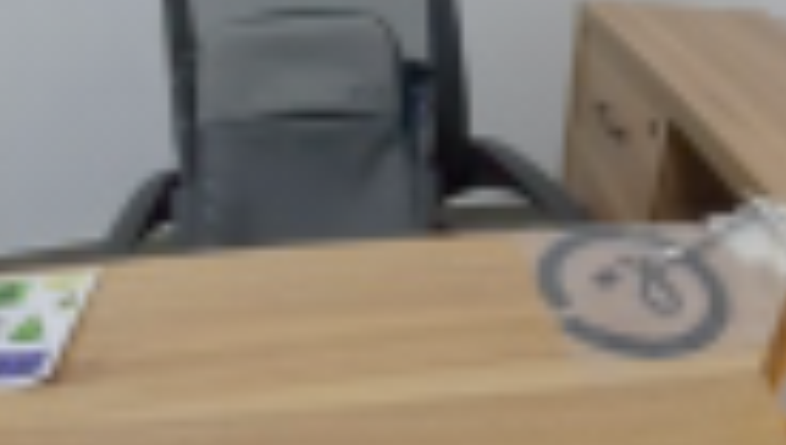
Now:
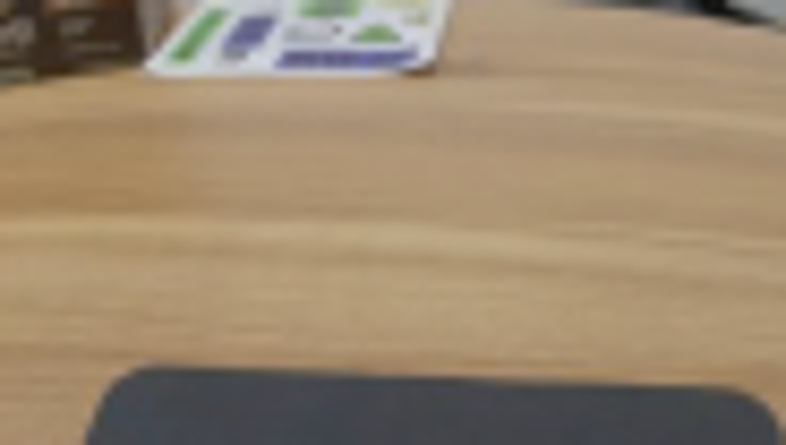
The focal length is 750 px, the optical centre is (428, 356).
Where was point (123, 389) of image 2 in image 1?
out of view
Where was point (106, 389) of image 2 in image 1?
out of view
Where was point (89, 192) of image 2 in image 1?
out of view
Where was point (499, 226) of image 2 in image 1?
out of view
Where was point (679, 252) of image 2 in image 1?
out of view
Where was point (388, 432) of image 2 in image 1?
out of view
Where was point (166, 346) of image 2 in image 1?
out of view
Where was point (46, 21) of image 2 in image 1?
out of view
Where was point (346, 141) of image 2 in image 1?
out of view
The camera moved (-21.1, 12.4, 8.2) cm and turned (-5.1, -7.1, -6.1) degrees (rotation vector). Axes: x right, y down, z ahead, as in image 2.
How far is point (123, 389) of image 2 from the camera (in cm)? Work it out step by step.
Same point in image 1: out of view, so can't triangulate
Depth ≈ 27.3 cm
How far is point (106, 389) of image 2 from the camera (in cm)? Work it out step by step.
Same point in image 1: out of view, so can't triangulate
Depth ≈ 27.6 cm
